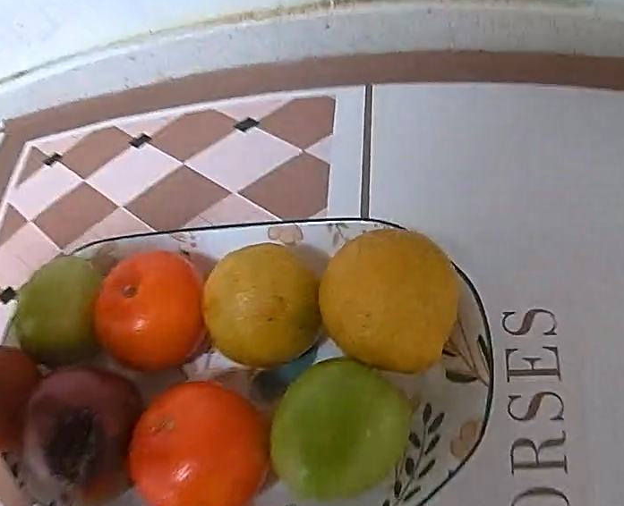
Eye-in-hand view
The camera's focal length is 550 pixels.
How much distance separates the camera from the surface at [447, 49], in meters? 0.378
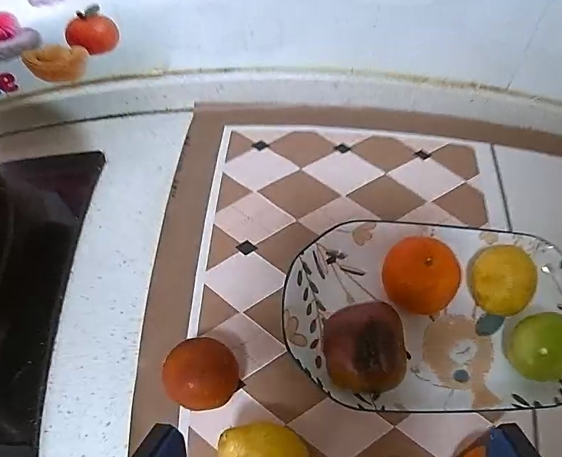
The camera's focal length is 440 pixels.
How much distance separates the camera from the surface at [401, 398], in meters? 0.290
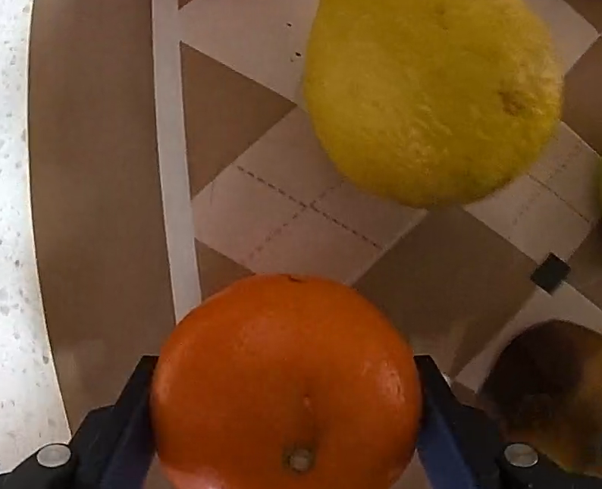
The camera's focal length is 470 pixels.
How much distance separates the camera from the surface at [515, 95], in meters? 0.078
